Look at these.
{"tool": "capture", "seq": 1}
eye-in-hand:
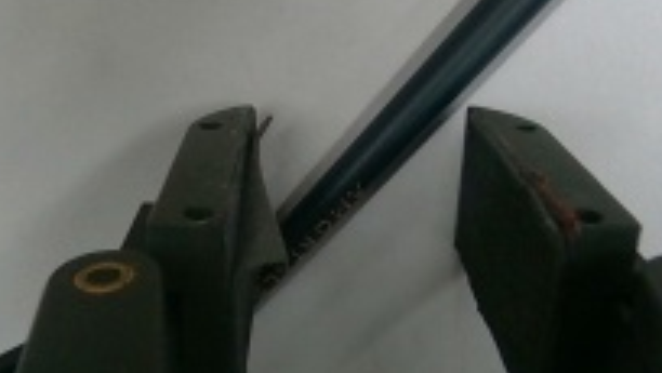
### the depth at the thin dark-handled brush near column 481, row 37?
105 millimeters

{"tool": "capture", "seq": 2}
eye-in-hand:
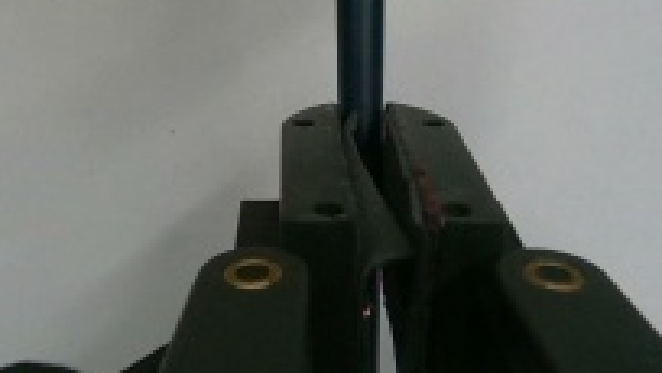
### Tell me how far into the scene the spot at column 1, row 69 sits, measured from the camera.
145 millimeters

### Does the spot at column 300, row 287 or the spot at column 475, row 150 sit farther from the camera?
the spot at column 475, row 150

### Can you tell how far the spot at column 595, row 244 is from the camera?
141 millimeters

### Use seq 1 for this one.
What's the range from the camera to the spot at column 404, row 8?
105 millimeters

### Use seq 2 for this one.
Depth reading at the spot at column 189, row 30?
154 millimeters

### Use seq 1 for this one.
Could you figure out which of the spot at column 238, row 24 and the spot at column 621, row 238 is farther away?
the spot at column 238, row 24

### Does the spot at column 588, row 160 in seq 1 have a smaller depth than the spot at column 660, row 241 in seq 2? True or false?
true

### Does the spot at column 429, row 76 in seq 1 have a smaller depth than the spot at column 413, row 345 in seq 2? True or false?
false

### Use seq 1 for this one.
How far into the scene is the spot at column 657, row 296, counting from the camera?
67 millimeters

